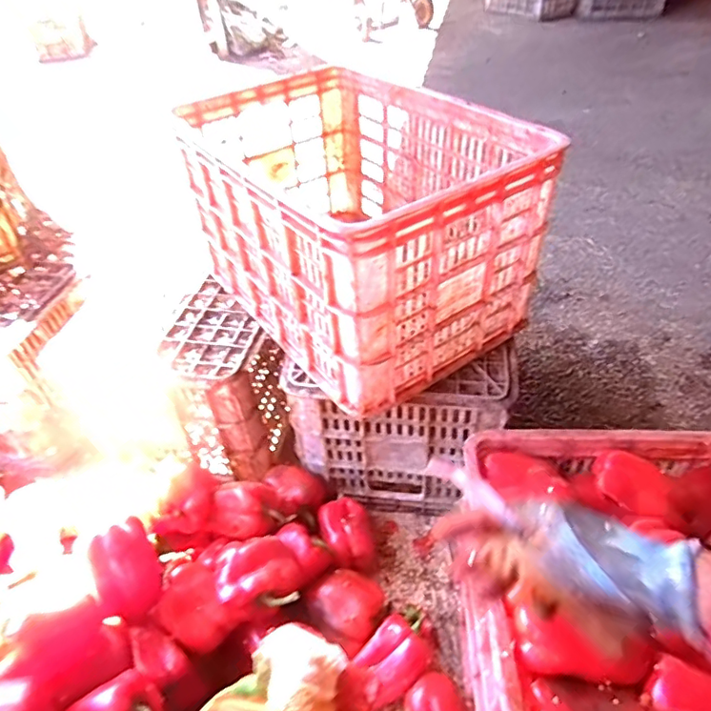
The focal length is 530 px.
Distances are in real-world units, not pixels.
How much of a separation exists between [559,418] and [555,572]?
2.648ft

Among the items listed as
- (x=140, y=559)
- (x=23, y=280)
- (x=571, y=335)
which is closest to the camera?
(x=140, y=559)

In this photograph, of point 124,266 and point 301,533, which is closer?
point 301,533

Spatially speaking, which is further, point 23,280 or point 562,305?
point 562,305

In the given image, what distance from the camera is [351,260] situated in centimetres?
54.7

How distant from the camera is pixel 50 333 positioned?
3.222ft

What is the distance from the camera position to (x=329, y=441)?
0.852m

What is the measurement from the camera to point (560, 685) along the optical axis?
48.4 centimetres

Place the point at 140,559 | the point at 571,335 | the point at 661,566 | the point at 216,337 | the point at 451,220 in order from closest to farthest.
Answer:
the point at 661,566
the point at 451,220
the point at 140,559
the point at 216,337
the point at 571,335

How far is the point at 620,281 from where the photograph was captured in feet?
4.724

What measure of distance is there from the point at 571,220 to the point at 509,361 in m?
1.170

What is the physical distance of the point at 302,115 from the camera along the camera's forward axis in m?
0.981

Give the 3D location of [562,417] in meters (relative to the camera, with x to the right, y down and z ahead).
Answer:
(0.425, 0.128, 1.092)

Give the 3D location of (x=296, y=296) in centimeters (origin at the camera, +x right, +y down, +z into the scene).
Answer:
(-7.6, -7.6, 69.2)

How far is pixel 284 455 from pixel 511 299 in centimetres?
50.8

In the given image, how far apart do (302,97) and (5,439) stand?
33.35 inches

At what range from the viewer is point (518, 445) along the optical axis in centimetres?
69.6

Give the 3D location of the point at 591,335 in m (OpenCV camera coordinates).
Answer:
(0.570, -0.050, 1.286)

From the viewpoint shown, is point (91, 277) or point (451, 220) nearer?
point (451, 220)

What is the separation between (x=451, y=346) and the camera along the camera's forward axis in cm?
76.4

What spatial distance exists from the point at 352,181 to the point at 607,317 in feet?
2.377

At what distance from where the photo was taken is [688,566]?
1.004ft

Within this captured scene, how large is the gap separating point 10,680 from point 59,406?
551mm
